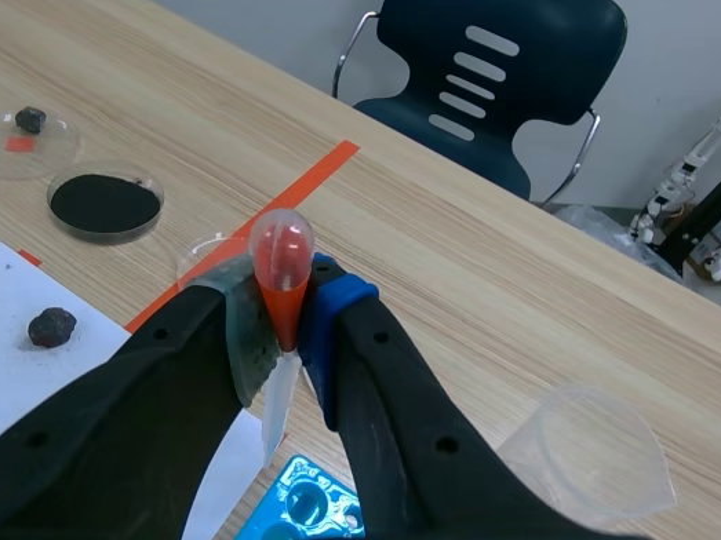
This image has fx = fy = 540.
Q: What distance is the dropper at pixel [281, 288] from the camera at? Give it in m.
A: Approximately 0.105 meters.
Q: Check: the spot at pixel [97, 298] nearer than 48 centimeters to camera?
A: yes
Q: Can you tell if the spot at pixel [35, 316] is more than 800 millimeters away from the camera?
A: no
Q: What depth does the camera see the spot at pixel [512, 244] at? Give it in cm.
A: Estimated at 54.1 centimeters.
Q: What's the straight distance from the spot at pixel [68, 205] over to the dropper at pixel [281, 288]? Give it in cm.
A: Estimated: 38.2 centimeters.
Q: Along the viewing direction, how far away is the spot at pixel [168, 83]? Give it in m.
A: Roughly 0.562 meters from the viewpoint.
